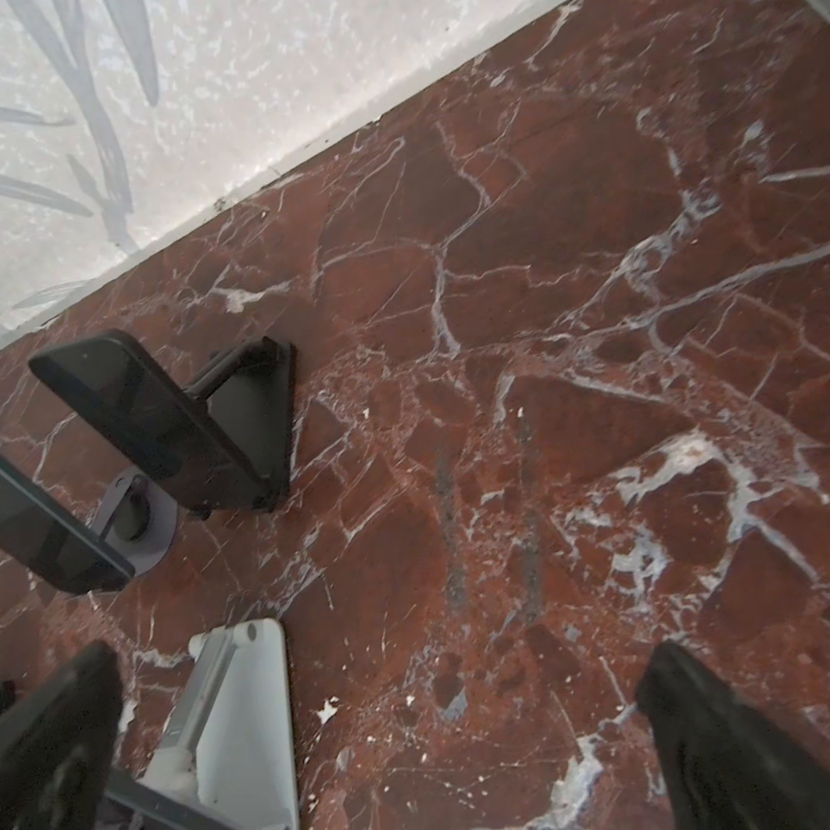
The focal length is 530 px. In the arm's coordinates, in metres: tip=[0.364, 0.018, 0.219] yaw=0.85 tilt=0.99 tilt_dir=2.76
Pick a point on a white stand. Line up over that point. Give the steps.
White stand: pixel (245, 713)
Spot straight below the gripper: (558, 645)
Offset right in the image ~ -0.183 m
Offset up in the image ~ -0.033 m
Image right, in the arm's axes = (cos(yaw), sin(yaw)) = (cos(0.85), sin(0.85)) = (0.660, 0.751)
Image up, in the arm's axes = (-sin(yaw), cos(yaw)) = (-0.751, 0.660)
Move = offset right * image right + offset up * image up = -0.183 * (0.660, 0.751) + (-0.033) * (-0.751, 0.660) = (-0.096, -0.159) m
Goal = tip + move = (0.364, 0.018) + (-0.096, -0.159) = (0.268, -0.141) m
Distance to move = sqrt((-0.096)**2 + (-0.159)**2) = 0.186 m
Lined up before moving (within 0.02 m)? 0.186 >= 0.02, so no
